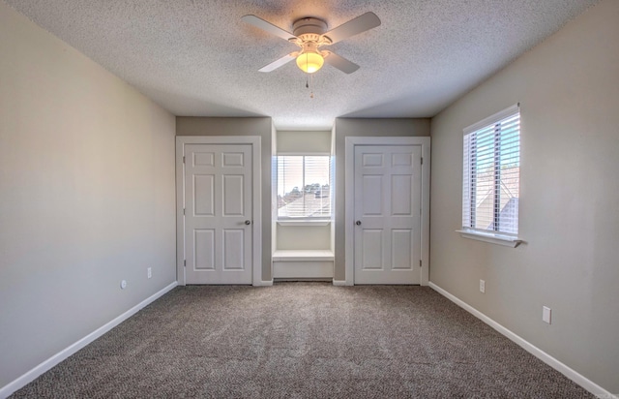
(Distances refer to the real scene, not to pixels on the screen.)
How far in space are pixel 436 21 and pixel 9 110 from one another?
8.89 feet

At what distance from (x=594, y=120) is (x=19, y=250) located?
3.63 m

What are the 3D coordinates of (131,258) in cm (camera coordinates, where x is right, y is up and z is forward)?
(-182, -60, 297)

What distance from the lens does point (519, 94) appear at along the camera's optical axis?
2355 mm

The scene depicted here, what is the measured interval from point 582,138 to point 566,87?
15.1 inches

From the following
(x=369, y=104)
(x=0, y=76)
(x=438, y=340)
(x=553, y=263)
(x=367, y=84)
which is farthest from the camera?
(x=369, y=104)

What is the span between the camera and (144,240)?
3.22 meters

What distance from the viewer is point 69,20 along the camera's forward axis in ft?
6.24

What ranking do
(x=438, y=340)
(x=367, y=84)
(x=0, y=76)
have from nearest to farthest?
1. (x=0, y=76)
2. (x=438, y=340)
3. (x=367, y=84)

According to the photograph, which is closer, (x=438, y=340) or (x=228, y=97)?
(x=438, y=340)

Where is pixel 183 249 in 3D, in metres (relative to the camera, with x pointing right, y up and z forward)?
(-1.75, -0.69, 4.03)

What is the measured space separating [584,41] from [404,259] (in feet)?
9.58

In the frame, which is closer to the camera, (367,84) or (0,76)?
(0,76)

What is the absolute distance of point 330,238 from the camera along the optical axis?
469cm

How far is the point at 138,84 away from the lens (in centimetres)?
294

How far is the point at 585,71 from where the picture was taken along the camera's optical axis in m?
1.81

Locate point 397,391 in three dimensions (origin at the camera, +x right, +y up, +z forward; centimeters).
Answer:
(53, -117, 177)

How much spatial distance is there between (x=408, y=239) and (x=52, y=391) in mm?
3775

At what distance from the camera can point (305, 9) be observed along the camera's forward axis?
1.75 m

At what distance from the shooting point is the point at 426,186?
4.03 m

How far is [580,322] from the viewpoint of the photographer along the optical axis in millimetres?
1827

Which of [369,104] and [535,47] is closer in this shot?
[535,47]

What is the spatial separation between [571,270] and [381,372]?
1409 mm
